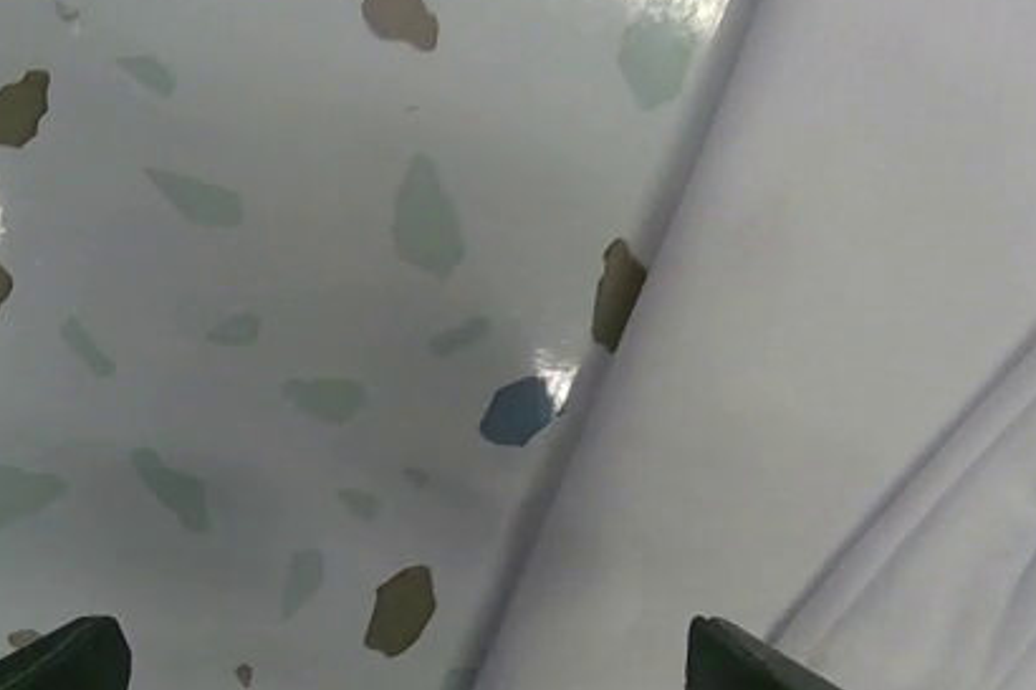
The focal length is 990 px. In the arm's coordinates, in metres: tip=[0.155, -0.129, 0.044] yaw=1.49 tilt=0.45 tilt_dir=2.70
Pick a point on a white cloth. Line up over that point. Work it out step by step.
White cloth: at (991, 74)
Going straight down, the gripper lands at: (375, 530)
Gap right in the picture ≈ 0.106 m
Gap up in the picture ≈ 0.079 m
Picture right, in the arm's axes = (cos(yaw), sin(yaw)) = (cos(1.49), sin(1.49)) = (0.081, 0.997)
Picture up, in the arm's axes = (-sin(yaw), cos(yaw)) = (-0.997, 0.081)
Move = gap right * picture right + gap up * picture up = 0.106 * (0.081, 0.997) + 0.079 * (-0.997, 0.081) = (-0.070, 0.112) m
Goal = tip + move = (0.155, -0.129) + (-0.070, 0.112) = (0.085, -0.017) m
Distance to move = sqrt((-0.070)^2 + 0.112^2) = 0.132 m
Lined up already (within 0.02 m)? 0.132 >= 0.02, so no
